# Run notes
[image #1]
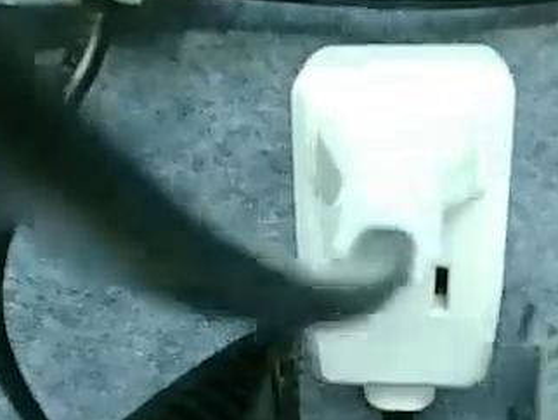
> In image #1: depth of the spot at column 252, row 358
approximately 11.7 centimeters
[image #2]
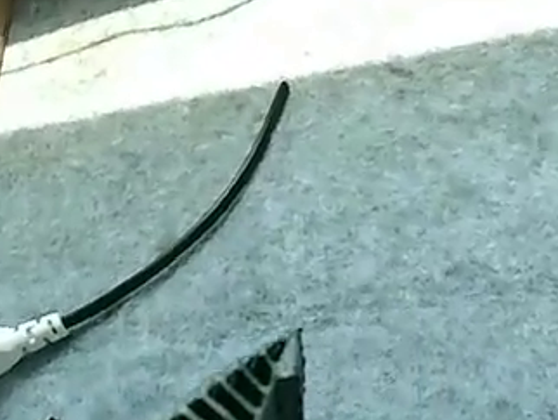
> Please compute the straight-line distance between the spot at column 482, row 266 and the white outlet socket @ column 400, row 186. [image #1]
approximately 2.4 centimeters
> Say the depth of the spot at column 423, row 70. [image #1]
approximately 10.0 centimeters
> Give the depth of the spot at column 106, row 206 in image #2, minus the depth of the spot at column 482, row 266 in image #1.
19.1 centimeters
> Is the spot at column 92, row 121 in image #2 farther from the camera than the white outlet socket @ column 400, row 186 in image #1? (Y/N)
Y
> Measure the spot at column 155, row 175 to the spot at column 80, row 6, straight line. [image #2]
approximately 12.7 centimeters
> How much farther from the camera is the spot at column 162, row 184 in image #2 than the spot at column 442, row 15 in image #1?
18.2 centimeters
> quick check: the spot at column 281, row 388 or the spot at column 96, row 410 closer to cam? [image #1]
the spot at column 281, row 388
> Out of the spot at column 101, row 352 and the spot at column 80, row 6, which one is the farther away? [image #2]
the spot at column 80, row 6
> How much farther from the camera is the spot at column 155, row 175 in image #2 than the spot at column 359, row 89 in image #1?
20.2 centimeters
